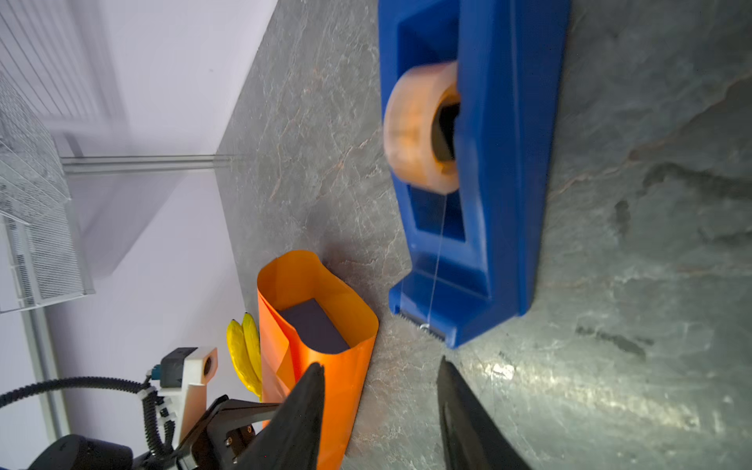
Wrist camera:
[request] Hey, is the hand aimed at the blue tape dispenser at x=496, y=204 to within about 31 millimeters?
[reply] no
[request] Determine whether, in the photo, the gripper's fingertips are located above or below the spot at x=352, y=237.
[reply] In the photo, the gripper's fingertips are below the spot at x=352, y=237.
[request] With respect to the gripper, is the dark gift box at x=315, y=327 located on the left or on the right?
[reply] Left!
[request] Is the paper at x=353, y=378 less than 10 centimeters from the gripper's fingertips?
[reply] no
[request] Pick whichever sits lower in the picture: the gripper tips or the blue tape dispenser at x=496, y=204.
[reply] In the picture, the gripper tips appear lower than the blue tape dispenser at x=496, y=204.
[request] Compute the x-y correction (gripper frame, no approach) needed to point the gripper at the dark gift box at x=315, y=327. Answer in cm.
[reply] It's 8.1 centimeters to the left and 17.5 centimeters down in the gripper's frame.
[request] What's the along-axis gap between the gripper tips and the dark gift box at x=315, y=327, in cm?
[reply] The dark gift box at x=315, y=327 is 18.9 centimeters ahead.
